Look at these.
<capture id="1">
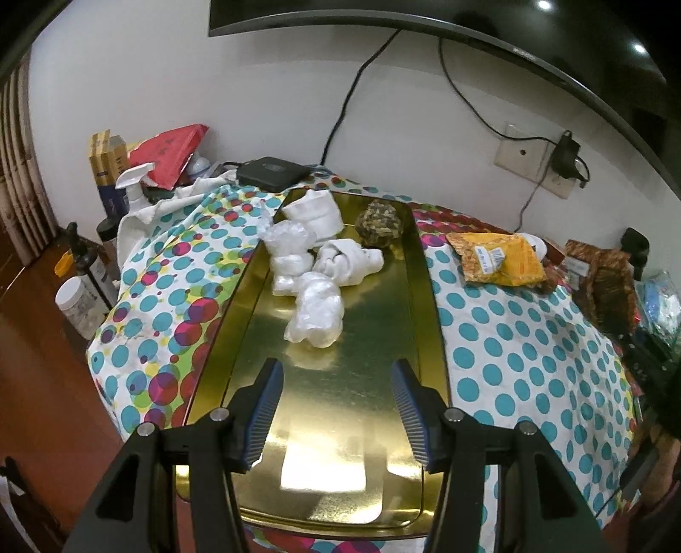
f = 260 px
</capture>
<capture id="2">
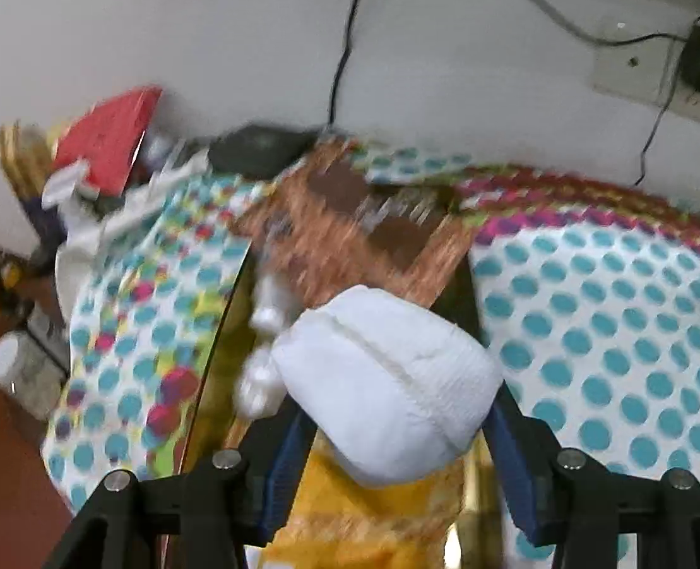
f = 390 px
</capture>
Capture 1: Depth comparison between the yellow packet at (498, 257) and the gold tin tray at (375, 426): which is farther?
My answer is the yellow packet.

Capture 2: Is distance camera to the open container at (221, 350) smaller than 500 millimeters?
yep

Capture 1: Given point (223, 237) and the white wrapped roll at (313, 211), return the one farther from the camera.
Looks like point (223, 237).

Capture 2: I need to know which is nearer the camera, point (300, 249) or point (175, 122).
Point (300, 249) is closer.

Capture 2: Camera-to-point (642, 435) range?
193 millimeters from the camera.

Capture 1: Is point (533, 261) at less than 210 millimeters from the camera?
nope

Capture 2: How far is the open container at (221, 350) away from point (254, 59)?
They're about 397 millimeters apart.

